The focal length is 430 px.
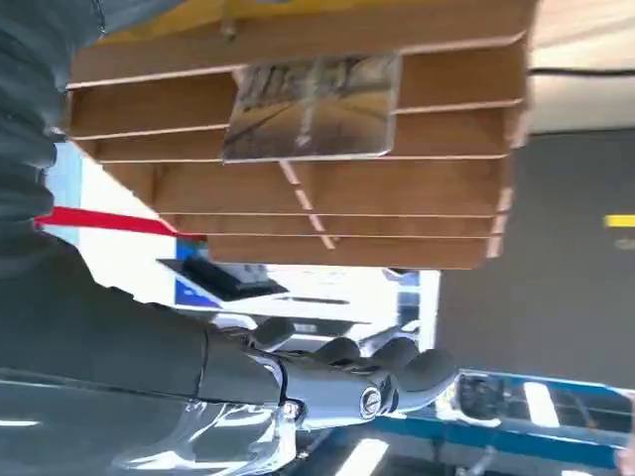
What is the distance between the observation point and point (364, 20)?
0.14 metres

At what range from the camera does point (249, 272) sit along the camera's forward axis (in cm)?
154.8

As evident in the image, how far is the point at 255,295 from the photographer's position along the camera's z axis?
154.4 centimetres

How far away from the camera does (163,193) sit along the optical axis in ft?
0.87

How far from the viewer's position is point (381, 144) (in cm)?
12.0

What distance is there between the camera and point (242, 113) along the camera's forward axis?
14.1 centimetres

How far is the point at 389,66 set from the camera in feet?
0.44
